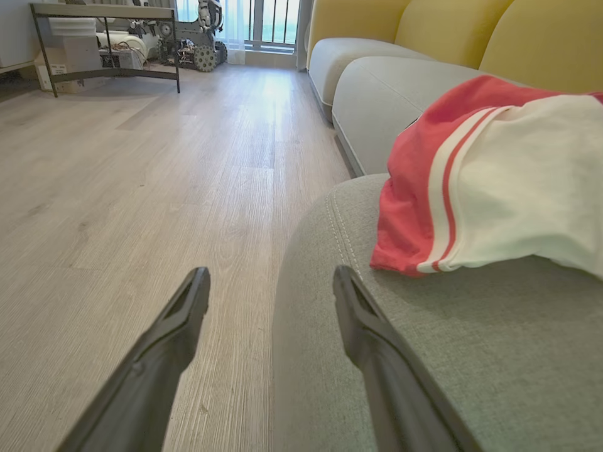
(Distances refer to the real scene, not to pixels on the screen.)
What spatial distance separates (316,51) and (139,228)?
77.06 inches

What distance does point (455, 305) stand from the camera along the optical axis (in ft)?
0.64

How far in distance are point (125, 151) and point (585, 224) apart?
52.53 inches

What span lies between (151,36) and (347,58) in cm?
227.7

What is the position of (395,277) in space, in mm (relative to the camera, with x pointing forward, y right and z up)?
(220, 63, -35)

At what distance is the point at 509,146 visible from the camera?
19.9cm

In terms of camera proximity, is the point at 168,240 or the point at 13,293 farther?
the point at 168,240

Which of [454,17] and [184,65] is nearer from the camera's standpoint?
[454,17]

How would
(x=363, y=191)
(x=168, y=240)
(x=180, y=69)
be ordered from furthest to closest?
(x=180, y=69) → (x=168, y=240) → (x=363, y=191)

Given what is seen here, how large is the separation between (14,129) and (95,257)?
1.11m

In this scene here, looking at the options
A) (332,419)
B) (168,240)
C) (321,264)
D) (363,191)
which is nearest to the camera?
(332,419)

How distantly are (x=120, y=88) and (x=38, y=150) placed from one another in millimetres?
1112

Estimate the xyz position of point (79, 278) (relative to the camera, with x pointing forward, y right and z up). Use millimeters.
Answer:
(624, -475, -113)

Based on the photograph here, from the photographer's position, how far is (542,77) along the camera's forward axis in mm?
1107

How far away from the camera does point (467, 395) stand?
155 millimetres

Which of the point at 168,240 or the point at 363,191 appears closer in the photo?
the point at 363,191

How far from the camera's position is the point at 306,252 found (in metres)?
0.30

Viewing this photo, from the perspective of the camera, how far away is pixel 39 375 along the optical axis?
451 millimetres

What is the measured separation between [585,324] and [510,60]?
1447 mm

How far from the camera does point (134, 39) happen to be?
8.125ft

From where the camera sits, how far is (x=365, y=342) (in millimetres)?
81

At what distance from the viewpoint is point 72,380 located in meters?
0.45

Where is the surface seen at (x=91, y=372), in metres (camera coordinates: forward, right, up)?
(0.469, -0.338, -0.237)
